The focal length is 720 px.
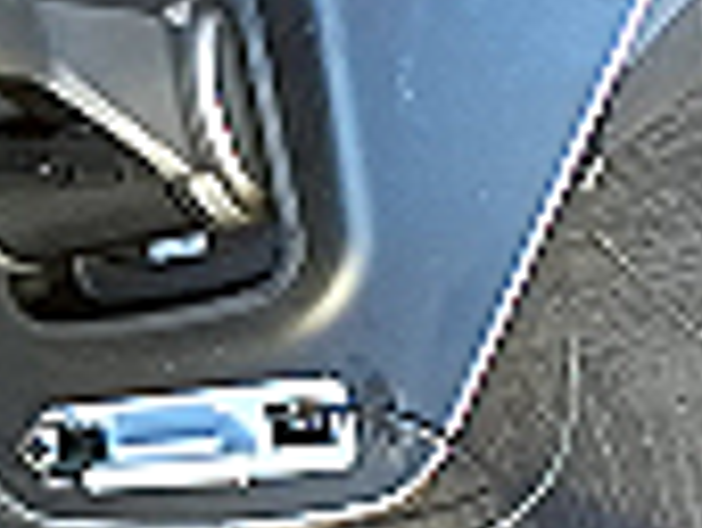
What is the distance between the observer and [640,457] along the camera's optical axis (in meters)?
0.697

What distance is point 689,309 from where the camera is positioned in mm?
683

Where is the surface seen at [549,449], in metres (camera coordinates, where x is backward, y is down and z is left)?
(-0.710, 0.179, -0.188)

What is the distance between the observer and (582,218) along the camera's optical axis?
0.698 metres

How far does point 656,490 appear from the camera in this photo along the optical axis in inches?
27.41

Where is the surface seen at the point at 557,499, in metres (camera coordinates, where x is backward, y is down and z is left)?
(-0.713, 0.228, -0.197)

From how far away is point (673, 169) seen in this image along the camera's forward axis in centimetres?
67.8

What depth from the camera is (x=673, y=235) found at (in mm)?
681

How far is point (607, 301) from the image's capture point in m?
0.697

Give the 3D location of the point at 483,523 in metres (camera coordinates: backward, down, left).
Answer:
(-0.727, 0.260, -0.130)

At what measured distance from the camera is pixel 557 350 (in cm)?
70.4

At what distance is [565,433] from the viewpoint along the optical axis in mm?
697
